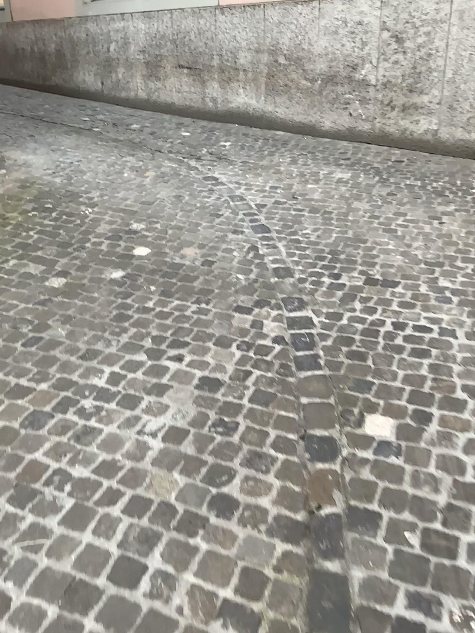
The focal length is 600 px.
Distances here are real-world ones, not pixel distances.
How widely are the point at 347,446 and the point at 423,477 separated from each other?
0.26 meters

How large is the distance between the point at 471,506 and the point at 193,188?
3.27m

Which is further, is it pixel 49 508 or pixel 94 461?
pixel 94 461

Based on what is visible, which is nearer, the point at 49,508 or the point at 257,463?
the point at 49,508

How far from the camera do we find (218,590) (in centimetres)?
156

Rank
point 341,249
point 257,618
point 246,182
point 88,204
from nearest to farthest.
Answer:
point 257,618
point 341,249
point 88,204
point 246,182

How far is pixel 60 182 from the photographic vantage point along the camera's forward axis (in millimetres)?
4537

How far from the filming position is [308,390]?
7.54 feet

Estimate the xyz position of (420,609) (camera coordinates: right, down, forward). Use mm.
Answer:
(454, 727, 1503)

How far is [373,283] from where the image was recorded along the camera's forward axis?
3.07 m

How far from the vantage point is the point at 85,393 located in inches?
90.3

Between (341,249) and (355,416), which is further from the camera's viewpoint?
(341,249)

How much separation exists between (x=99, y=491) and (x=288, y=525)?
586 mm

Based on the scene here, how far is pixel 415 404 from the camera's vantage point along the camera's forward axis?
7.17ft

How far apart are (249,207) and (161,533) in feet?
9.12

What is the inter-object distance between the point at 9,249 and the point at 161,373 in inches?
64.2

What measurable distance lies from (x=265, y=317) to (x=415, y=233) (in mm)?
1378

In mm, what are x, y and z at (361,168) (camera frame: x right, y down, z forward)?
(1026, -1225, 4931)

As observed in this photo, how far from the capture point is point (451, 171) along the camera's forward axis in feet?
15.9

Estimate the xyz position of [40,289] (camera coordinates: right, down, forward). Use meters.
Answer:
(-1.01, -0.14, 3.07)

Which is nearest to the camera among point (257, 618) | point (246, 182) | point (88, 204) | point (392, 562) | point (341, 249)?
point (257, 618)

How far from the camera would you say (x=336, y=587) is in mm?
1568

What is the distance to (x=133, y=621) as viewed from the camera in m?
1.49
